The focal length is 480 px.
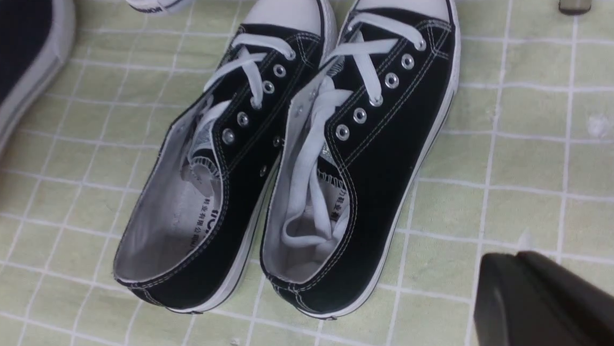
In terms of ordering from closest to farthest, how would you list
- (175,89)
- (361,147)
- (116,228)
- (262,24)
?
(361,147) < (262,24) < (116,228) < (175,89)

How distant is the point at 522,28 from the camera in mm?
376

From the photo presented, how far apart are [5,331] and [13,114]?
193mm

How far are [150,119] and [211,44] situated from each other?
0.293 ft

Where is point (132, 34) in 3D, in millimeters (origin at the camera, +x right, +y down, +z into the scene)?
(-174, -139, 493)

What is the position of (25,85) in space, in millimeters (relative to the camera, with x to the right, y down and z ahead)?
(-261, -81, 460)

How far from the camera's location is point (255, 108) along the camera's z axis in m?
0.330

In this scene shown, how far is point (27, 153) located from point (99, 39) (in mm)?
133

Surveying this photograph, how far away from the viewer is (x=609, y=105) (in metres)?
0.334

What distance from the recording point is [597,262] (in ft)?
0.982

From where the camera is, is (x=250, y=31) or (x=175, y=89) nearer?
(x=250, y=31)

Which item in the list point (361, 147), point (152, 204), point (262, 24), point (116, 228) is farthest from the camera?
point (116, 228)

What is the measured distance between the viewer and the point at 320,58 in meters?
0.370

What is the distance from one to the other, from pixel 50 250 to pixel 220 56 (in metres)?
0.223

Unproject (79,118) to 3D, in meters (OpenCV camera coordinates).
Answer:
(-0.216, -0.052, 0.470)

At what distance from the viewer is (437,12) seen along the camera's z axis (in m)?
0.351

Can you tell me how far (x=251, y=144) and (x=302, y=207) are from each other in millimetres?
55

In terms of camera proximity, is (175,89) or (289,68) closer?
(289,68)

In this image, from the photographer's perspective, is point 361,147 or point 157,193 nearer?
point 361,147

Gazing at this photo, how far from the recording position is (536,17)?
0.376 meters

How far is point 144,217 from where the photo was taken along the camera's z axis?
34.1cm

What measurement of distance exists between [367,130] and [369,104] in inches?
0.71

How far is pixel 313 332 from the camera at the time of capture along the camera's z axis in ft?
1.091
